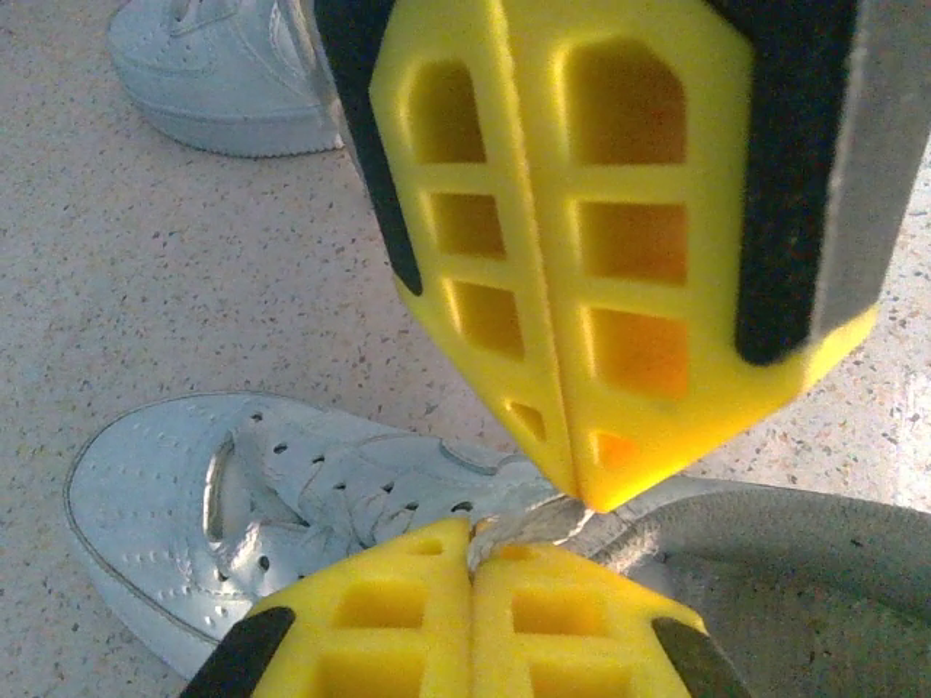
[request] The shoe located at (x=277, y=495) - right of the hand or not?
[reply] no
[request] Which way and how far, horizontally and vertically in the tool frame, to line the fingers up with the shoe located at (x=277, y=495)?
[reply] 0.051 m left and 0.028 m down
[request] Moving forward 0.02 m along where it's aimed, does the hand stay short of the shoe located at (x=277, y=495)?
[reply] yes
